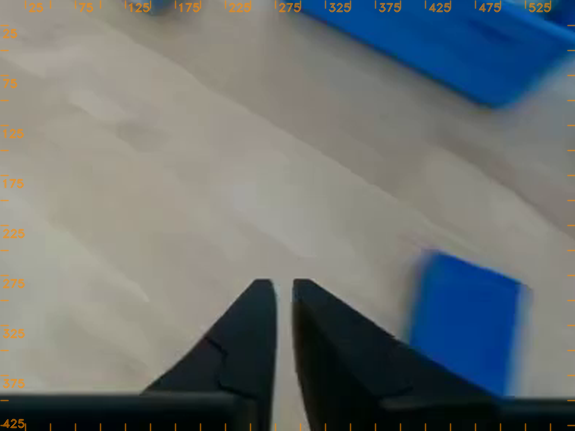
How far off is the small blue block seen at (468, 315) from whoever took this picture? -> 17.6 cm
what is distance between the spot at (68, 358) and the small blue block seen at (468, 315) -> 14.6 cm
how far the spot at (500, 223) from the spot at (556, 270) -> 2.7 cm
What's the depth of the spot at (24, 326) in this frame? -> 17.0 cm
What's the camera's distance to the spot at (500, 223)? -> 21.0 cm
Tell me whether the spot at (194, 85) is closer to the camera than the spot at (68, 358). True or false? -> false
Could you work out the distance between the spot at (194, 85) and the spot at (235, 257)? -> 8.9 cm
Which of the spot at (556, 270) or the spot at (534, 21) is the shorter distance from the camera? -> the spot at (534, 21)
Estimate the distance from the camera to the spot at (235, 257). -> 19.1 cm
